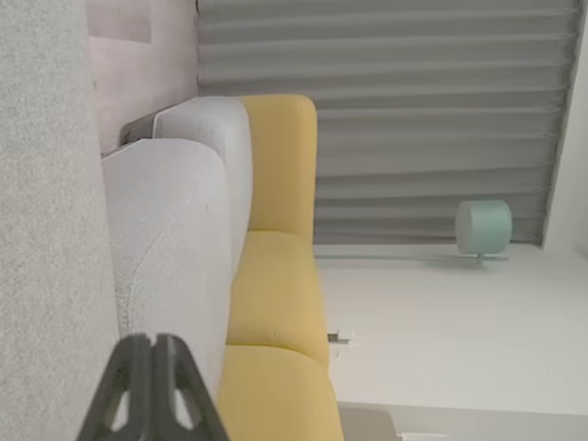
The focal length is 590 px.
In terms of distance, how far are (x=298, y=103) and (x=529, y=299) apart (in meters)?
1.423

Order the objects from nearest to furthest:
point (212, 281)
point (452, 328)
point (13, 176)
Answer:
point (13, 176) → point (212, 281) → point (452, 328)

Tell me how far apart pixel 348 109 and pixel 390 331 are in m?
1.527

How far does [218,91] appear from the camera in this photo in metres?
3.620

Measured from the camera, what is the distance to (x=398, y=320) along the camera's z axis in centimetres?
277.7

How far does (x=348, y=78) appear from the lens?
3.653 meters

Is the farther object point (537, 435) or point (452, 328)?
point (452, 328)

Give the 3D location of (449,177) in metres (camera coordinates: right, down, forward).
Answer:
(0.871, -0.233, 3.834)

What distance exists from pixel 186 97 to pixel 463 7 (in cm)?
157.9

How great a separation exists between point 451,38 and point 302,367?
2.517 meters

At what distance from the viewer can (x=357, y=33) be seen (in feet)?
11.778

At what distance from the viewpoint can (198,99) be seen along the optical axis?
2520 mm

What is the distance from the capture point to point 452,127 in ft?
12.325

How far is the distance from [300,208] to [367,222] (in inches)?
41.44

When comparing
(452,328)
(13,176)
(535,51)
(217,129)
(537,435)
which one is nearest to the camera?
(13,176)

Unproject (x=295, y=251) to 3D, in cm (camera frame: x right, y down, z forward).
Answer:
(0.0, 13.5, 263.6)

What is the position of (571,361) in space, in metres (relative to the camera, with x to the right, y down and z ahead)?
(1.022, 0.541, 2.459)

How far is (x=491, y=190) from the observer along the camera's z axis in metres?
3.869

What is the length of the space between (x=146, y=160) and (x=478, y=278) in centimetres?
255.1

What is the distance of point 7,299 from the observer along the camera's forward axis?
0.719 ft

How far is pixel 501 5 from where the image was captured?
3.608 m

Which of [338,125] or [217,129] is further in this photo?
[338,125]

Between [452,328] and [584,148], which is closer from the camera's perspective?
[452,328]
